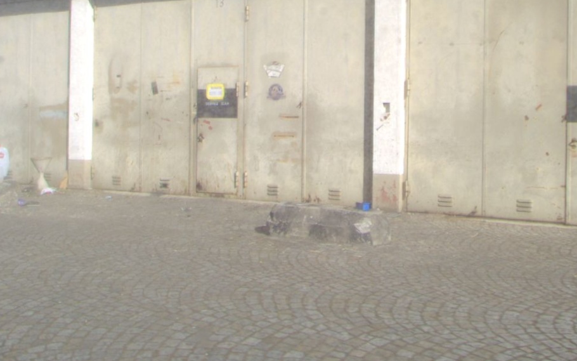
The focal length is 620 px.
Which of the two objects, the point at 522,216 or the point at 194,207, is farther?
the point at 194,207

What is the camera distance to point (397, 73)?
898 centimetres

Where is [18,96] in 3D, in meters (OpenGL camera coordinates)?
(-5.44, 1.63, -12.52)

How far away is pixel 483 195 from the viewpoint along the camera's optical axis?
8709mm

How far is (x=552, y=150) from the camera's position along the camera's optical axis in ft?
27.2

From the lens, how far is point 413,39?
8.95 m

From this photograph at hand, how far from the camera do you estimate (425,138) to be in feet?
29.6

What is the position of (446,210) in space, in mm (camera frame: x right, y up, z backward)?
(2245, -411, -8949)

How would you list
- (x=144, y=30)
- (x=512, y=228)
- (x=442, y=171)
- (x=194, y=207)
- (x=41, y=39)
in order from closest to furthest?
(x=512, y=228) < (x=442, y=171) < (x=194, y=207) < (x=144, y=30) < (x=41, y=39)

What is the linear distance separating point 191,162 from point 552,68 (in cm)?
594

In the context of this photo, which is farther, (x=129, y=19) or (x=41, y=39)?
(x=41, y=39)

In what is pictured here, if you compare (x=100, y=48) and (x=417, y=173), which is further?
(x=100, y=48)

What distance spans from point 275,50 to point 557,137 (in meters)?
4.40

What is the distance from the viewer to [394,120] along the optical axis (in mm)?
9061

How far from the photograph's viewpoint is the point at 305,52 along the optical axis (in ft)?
31.9

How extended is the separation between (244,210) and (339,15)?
3257 mm

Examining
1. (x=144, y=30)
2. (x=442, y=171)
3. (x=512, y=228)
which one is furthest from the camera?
(x=144, y=30)

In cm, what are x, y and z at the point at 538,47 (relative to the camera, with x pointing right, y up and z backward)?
(338, 172, -824)

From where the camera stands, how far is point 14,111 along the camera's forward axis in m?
12.6

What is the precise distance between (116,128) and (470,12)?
6.58m

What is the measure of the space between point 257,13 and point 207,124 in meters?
2.01

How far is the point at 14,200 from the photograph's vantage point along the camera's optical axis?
9675 millimetres

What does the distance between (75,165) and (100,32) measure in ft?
8.05
